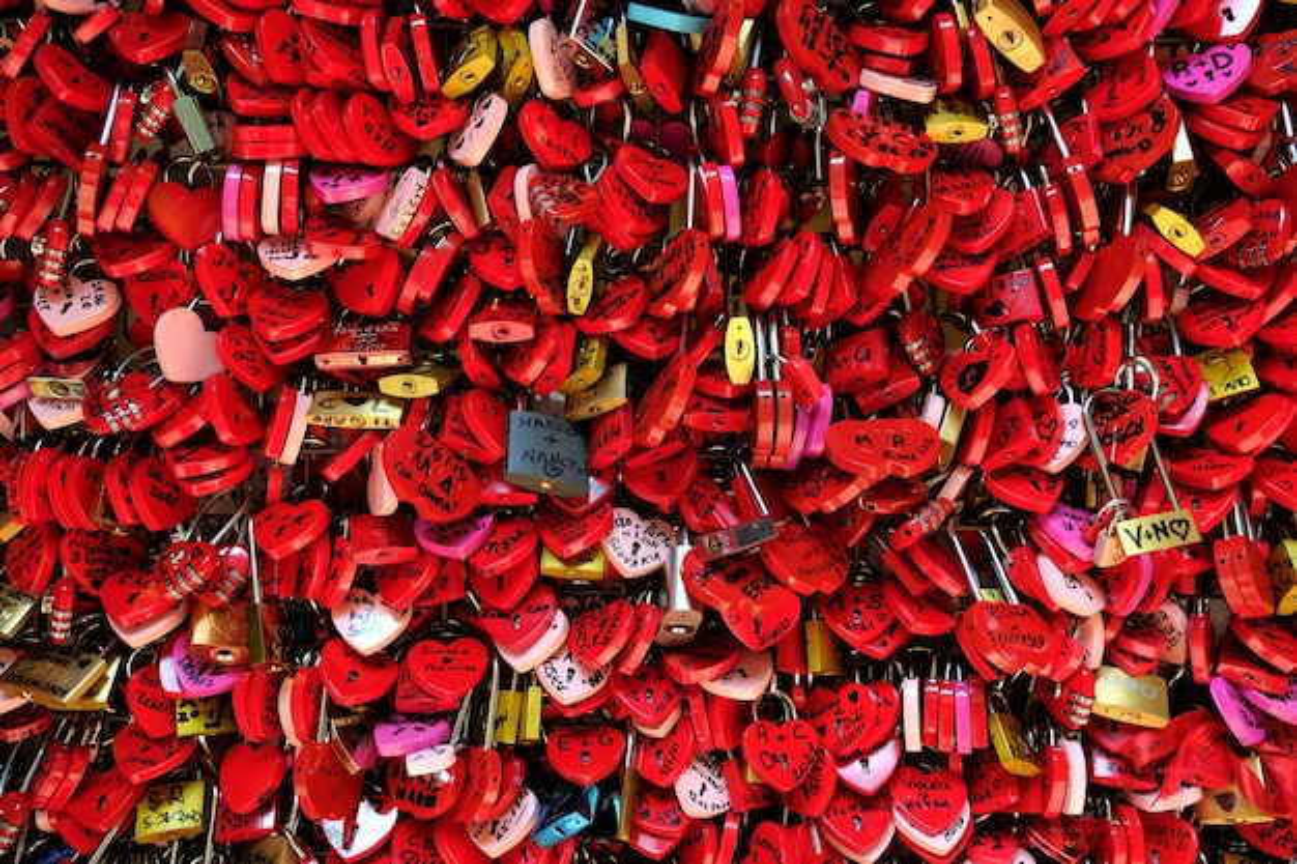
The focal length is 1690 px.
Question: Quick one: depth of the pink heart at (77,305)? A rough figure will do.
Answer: 0.82 metres

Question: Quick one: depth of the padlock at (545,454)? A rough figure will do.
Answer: 0.81 metres

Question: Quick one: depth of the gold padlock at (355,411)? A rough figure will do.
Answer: 0.81 metres

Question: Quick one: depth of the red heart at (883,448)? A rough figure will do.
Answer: 0.79 metres

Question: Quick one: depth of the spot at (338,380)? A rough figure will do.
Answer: 0.84 metres

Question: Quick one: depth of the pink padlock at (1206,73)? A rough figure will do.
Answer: 0.81 metres

